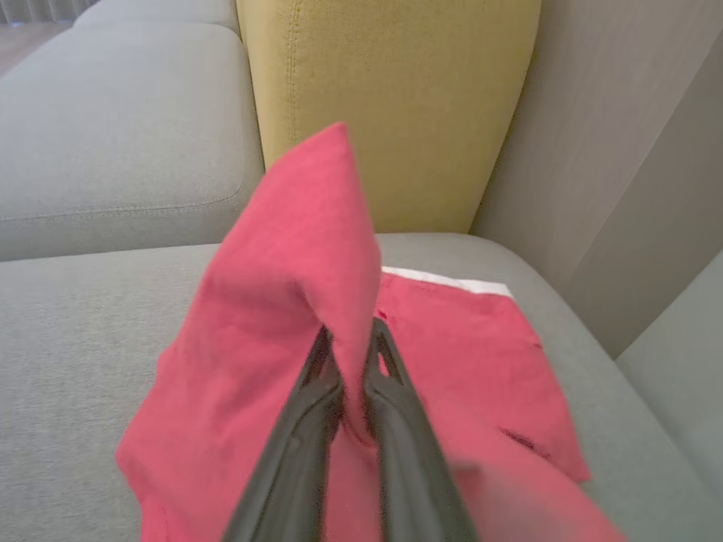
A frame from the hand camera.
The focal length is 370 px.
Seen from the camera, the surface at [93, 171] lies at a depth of 51.0 centimeters.
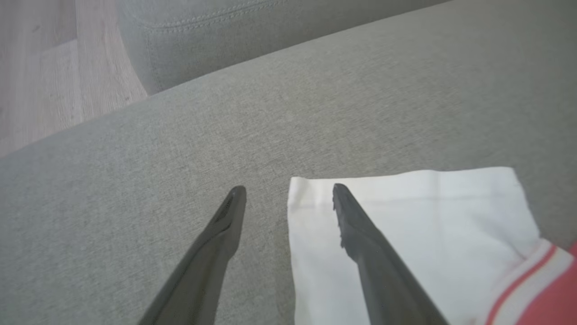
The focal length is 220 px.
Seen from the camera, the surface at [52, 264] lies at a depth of 13.0 centimeters.
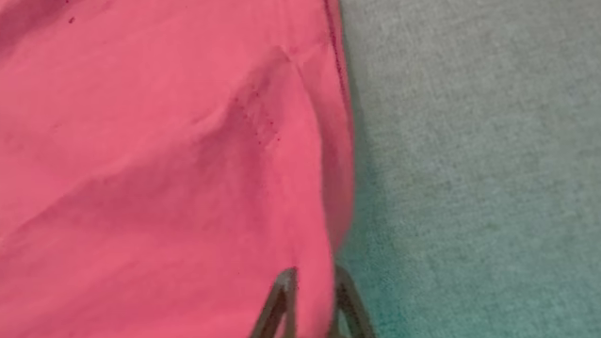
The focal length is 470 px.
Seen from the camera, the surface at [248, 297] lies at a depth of 12.1 centimeters.
